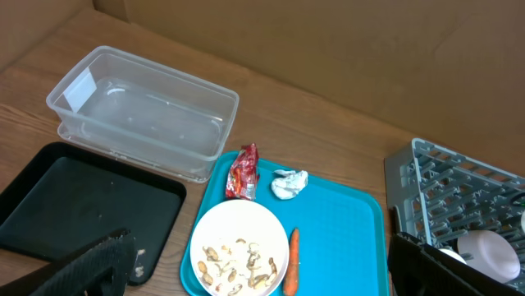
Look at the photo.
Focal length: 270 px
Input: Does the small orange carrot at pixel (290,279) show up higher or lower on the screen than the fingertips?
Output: Lower
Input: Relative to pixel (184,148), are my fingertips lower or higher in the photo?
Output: Lower
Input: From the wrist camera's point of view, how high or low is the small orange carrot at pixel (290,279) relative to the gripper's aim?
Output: Down by 35.2 cm
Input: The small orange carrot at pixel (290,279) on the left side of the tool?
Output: No
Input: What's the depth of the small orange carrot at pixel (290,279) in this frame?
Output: About 48.2 cm
